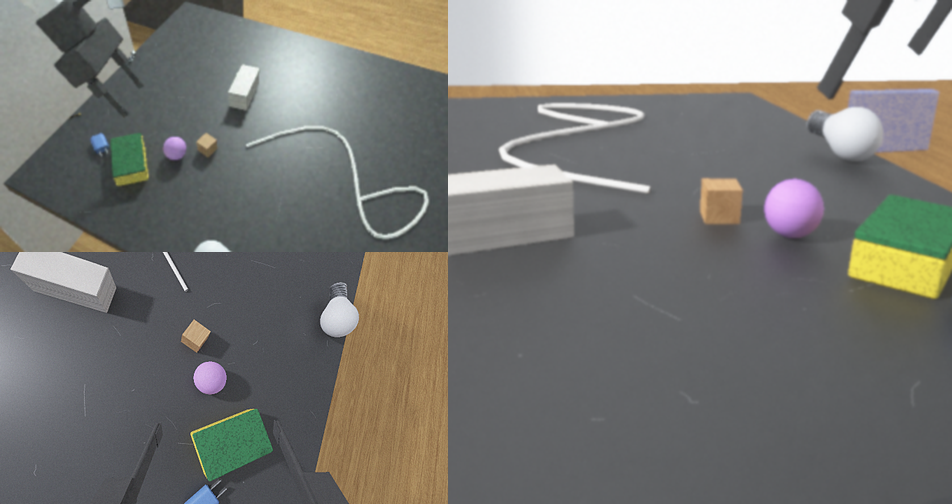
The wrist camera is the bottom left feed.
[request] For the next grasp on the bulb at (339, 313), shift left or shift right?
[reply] right
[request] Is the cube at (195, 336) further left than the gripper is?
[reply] yep
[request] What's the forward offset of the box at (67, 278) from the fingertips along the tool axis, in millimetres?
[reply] about 131 millimetres
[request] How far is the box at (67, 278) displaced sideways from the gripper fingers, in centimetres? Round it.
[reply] 17 centimetres left
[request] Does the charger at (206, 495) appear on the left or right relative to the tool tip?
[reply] left
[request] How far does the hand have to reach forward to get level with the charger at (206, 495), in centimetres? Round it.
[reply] about 5 centimetres
